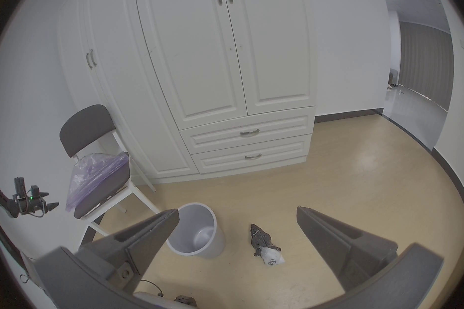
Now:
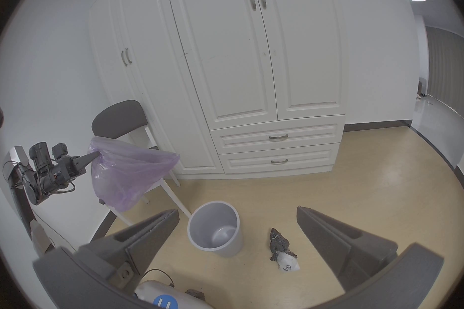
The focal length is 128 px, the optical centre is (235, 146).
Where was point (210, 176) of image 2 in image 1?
[185, 178]
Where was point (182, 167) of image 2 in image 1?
[156, 171]
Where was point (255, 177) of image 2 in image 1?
[231, 174]
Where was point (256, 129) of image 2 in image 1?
[227, 125]
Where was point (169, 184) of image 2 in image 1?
[144, 190]
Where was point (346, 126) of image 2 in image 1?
[316, 117]
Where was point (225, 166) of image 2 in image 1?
[199, 166]
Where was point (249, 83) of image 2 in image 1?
[216, 79]
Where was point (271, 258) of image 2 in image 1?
[254, 254]
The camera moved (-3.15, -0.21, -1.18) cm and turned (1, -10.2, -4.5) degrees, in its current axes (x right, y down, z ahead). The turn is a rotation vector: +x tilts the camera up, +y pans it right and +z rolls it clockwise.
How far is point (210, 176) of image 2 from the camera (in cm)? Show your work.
Match in image 1: (185, 178)
Lens distortion: small
With the camera's turn undone = (185, 178) rotated by (-1, 10.2, 4.5) degrees = (207, 176)
Disparity in x = 207 - 210 = -3 px, too small to triangulate
Depth by eye ~ 101.7 cm
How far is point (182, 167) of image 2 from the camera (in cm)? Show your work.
Match in image 1: (156, 171)
Lens distortion: too large to triangulate
Depth by eye ~ 100.5 cm
